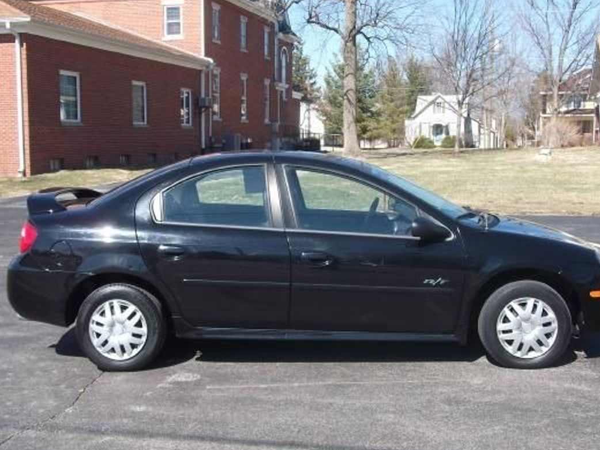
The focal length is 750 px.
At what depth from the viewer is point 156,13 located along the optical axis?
33659 mm

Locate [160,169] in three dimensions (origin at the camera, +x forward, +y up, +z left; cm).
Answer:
(575, 43, 106)

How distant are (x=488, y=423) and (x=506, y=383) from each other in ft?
2.39

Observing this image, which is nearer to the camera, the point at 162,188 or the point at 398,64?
the point at 162,188

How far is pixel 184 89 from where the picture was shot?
106 ft

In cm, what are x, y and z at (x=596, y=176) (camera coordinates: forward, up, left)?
(2282, 147, -897)

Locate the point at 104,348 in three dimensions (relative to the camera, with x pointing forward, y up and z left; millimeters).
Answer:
(5318, -870, 1383)

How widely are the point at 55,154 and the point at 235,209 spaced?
19.4 metres

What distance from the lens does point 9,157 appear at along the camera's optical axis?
2224 cm

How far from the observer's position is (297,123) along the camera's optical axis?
171 ft

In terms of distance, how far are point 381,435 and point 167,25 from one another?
105ft

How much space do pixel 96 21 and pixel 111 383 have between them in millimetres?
30866

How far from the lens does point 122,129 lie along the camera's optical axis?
2719 centimetres

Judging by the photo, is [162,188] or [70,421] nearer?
[70,421]

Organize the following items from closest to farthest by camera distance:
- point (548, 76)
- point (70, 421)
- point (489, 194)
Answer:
point (70, 421)
point (489, 194)
point (548, 76)

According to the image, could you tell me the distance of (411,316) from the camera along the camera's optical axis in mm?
5265

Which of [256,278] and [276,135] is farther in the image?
[276,135]

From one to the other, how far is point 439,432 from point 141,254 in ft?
7.71

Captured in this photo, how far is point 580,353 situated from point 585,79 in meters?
65.3

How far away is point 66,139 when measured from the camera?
23896 millimetres

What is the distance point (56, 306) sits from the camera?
5.38 m

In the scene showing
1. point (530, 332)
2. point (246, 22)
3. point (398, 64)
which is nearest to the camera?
point (530, 332)

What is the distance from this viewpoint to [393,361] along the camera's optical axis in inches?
219
